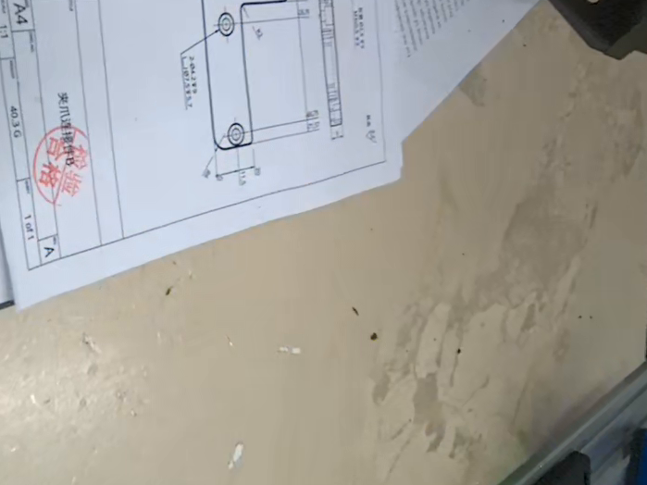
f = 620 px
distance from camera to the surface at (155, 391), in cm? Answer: 23.7 cm
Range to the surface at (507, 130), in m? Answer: 0.436 m
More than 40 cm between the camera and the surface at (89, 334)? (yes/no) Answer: no
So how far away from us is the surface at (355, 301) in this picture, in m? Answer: 0.333 m
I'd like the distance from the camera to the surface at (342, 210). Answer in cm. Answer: 31.4 cm
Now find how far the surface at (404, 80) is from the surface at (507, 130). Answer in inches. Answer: 4.7 in
